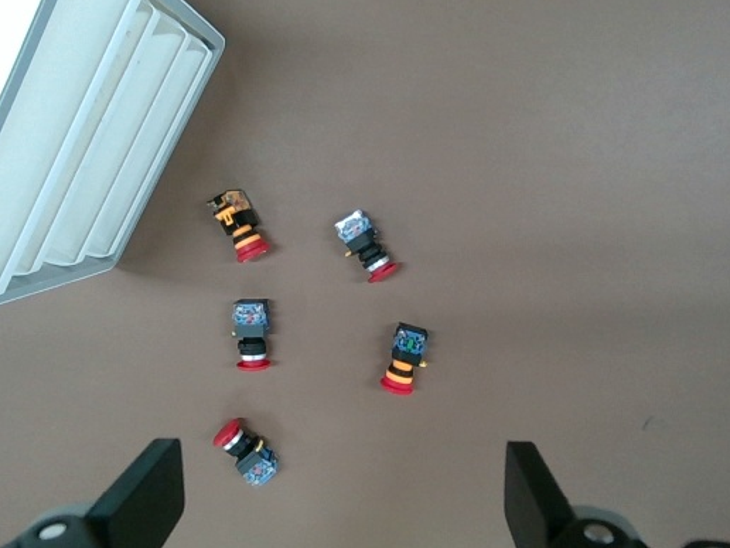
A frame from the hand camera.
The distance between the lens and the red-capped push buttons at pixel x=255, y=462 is 0.640 m.
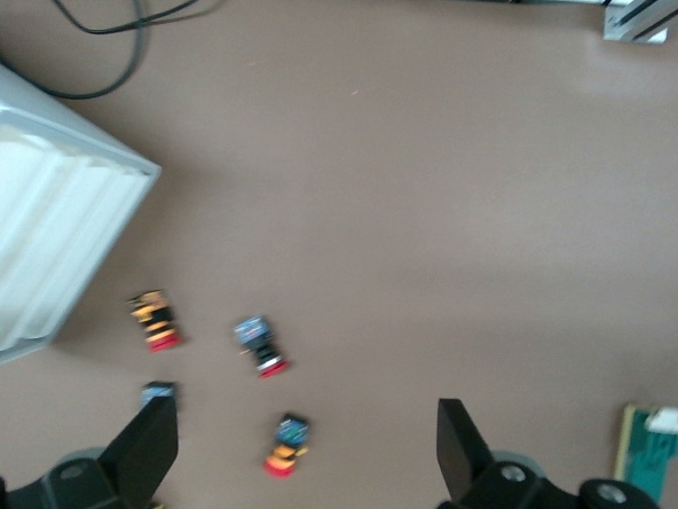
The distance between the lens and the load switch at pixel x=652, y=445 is 0.566 m.
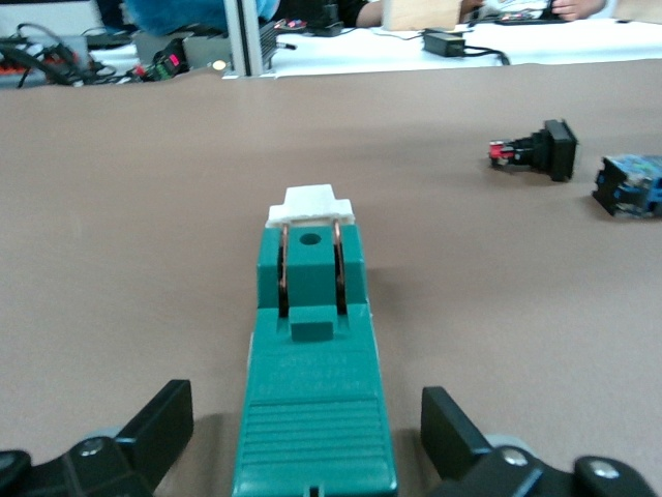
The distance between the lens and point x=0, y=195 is 0.310 m.
